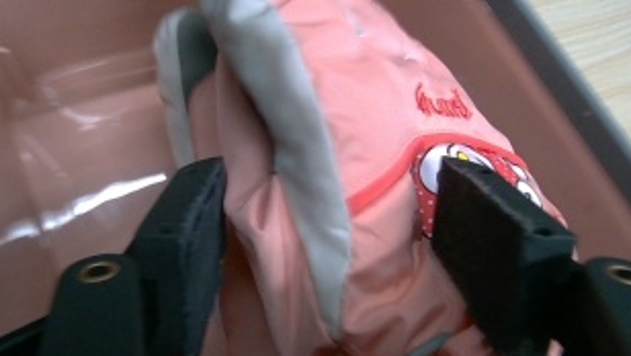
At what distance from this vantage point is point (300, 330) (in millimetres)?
90

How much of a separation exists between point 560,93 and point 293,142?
128 millimetres

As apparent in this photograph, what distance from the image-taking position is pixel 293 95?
0.290 feet

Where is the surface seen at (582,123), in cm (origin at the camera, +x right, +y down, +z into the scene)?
(9.9, -2.0, 16.8)

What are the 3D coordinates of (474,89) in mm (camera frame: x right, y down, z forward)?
(67, -38, 192)

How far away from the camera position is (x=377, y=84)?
103 millimetres

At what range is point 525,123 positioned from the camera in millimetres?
181

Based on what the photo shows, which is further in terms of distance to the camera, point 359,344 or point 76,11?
point 76,11

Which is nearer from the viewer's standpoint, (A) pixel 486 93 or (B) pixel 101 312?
(B) pixel 101 312

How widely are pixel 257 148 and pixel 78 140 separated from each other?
12.7cm

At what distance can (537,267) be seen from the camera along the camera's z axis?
0.239 feet

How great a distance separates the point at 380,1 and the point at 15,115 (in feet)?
0.560

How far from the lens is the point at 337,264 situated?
0.284 feet

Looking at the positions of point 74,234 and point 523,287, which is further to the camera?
point 74,234

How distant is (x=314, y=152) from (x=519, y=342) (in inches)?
1.92

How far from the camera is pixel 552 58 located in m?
0.169

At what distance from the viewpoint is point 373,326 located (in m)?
0.086
